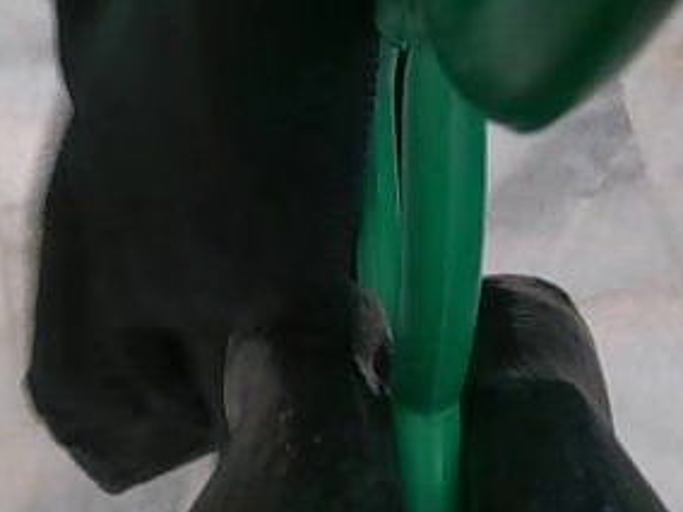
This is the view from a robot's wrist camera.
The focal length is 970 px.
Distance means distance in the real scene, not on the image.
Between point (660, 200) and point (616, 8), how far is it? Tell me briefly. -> About 87.9 cm apart.
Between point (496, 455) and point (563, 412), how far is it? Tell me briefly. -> About 0.6 cm apart.
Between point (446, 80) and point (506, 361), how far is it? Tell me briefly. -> About 2.3 cm apart.
